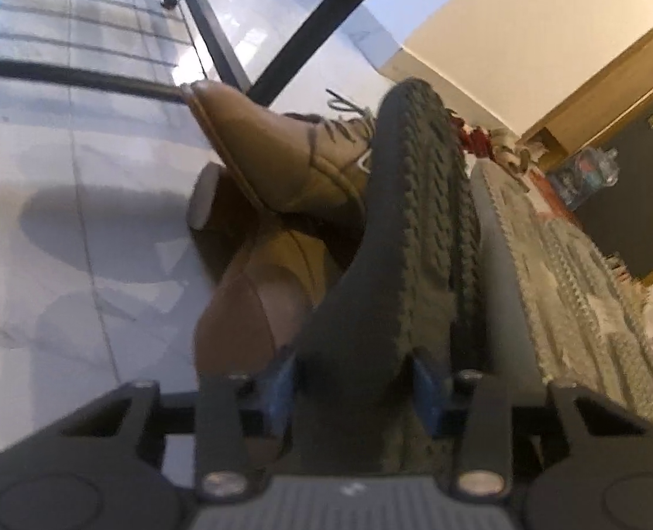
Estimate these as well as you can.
**Question:** Tell me the distance from the viewpoint to point (587, 221).
(A) 1.41 m (B) 0.51 m (C) 2.34 m (D) 0.85 m
**Answer:** C

**Question:** Looking at this photo, what's the depth of point (449, 51)?
(A) 1.08 m (B) 4.04 m (C) 7.84 m (D) 2.09 m
**Answer:** A

**Question:** Along the viewing direction, how far away is point (317, 173)?
(A) 0.28 m (B) 0.17 m
**Answer:** A

